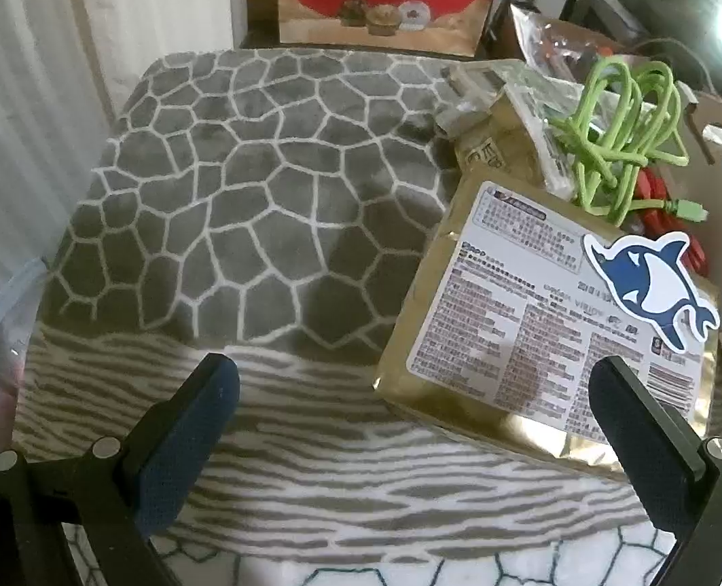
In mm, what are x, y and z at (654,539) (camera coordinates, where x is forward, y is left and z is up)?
(137, -130, -124)

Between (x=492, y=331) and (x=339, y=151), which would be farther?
(x=339, y=151)

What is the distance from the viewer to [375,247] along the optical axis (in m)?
0.205

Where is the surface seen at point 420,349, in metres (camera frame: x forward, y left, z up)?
(0.131, -0.018, -0.018)

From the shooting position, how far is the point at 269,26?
1.953 feet

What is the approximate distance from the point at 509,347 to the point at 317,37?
0.611 metres

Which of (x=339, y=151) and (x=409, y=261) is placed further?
(x=339, y=151)

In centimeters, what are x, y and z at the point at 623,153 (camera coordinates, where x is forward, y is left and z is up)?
(16.7, -12.7, 6.6)

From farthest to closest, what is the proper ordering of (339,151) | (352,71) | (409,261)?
(352,71)
(339,151)
(409,261)

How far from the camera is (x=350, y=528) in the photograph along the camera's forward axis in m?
0.147

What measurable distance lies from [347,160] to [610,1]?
1.032m

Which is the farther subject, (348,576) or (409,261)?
(409,261)

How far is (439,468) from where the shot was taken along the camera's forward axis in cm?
15.9

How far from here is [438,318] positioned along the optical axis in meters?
0.134

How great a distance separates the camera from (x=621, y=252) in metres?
0.143

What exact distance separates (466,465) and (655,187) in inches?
7.27

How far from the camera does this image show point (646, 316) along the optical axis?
13.6 centimetres

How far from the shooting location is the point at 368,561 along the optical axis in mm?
140

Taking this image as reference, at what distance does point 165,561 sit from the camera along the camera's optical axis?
0.133 metres

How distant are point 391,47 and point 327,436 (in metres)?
0.616

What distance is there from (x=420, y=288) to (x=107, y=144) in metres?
0.230

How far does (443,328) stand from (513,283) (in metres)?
0.030

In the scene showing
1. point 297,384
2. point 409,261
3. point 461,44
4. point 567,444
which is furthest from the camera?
point 461,44
